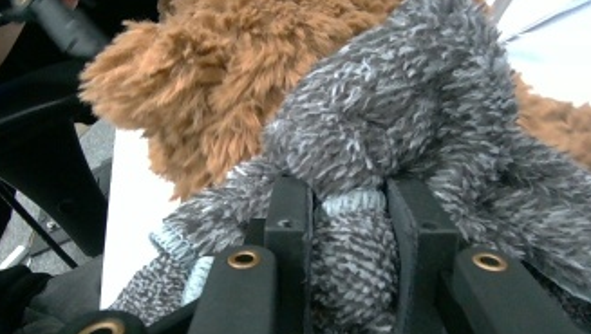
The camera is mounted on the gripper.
Who's closer to the camera, the point at (x=178, y=67) or the grey knit @ (x=355, y=257)?
=> the grey knit @ (x=355, y=257)
Is the grey garment @ (x=429, y=105) nearer than 2 in to the camera or not?
=> no
Depth of the point at (x=402, y=291) from the viewer, in inches?
=> 3.2 in
